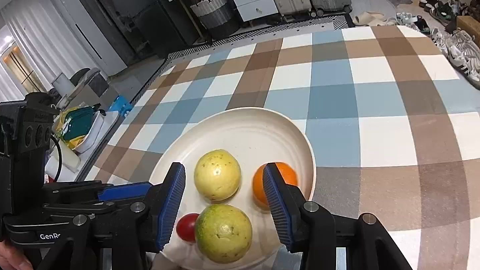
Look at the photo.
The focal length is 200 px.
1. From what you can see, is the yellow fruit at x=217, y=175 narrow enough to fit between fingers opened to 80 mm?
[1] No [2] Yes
2
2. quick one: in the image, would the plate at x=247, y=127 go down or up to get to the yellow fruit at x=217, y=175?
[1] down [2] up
1
